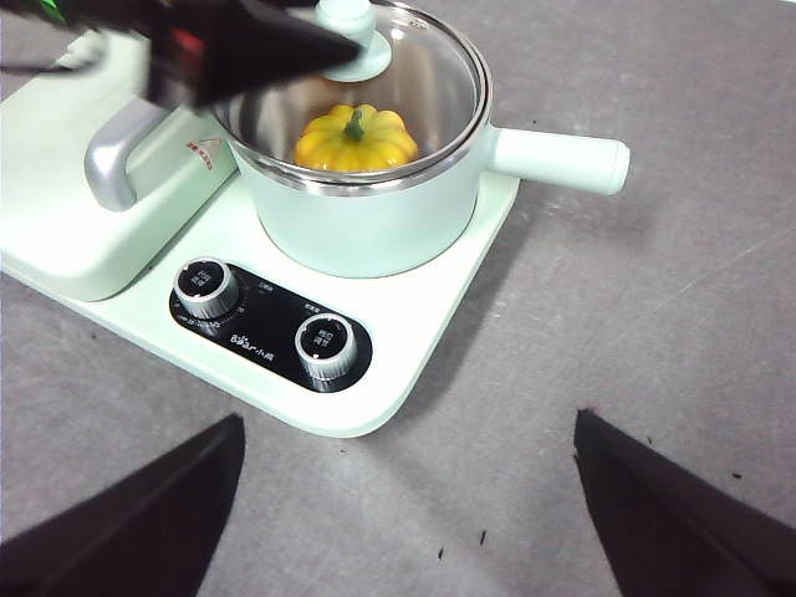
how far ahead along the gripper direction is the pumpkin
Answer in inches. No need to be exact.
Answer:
About 10 inches.
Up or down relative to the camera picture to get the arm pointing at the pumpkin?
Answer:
Up from the camera's view.
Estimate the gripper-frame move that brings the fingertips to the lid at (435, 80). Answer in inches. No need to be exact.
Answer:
You'd move 1 inch right, 3 inches up and 11 inches forward.
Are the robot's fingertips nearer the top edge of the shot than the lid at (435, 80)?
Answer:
No.
